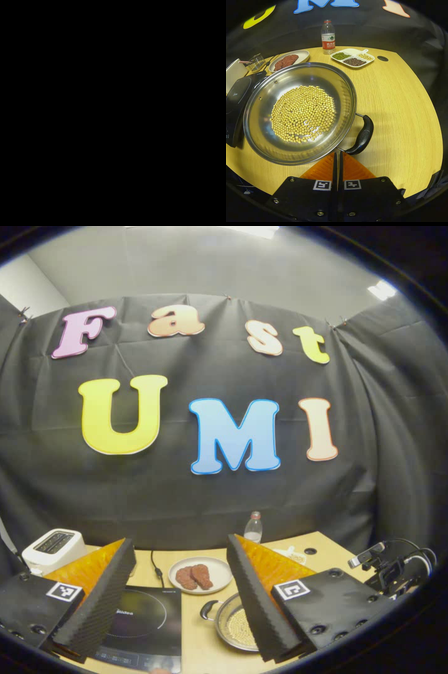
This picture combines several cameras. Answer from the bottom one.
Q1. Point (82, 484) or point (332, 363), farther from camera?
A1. point (332, 363)

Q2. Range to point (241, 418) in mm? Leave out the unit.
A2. 766

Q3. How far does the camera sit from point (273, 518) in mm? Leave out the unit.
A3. 788

